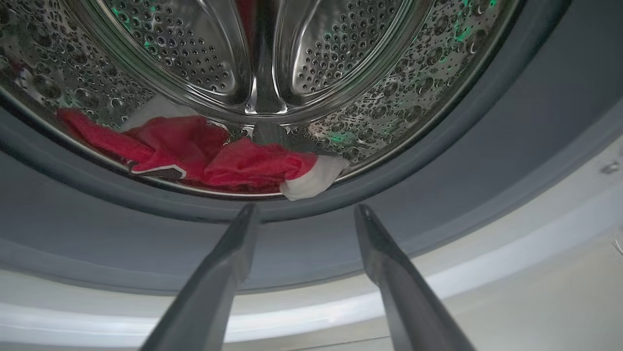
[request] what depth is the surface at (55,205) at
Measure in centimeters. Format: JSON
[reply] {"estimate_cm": 12.4}
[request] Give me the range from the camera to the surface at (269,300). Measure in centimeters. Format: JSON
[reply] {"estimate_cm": 19.8}
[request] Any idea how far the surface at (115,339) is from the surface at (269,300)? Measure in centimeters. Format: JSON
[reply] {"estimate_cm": 11.2}
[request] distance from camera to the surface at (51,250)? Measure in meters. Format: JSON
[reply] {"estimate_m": 0.107}
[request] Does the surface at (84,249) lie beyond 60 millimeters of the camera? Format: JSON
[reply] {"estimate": true}
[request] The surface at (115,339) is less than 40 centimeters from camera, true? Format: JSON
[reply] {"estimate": true}
